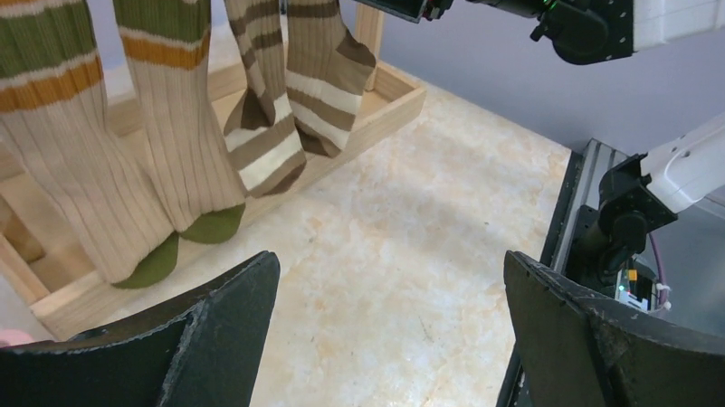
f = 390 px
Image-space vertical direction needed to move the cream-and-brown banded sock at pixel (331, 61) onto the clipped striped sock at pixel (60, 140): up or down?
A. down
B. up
A
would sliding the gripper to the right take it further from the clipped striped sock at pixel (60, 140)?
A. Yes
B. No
A
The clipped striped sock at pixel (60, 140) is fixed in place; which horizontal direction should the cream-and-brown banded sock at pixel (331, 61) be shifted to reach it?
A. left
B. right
A
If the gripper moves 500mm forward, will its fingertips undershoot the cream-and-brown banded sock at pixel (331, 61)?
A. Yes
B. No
B
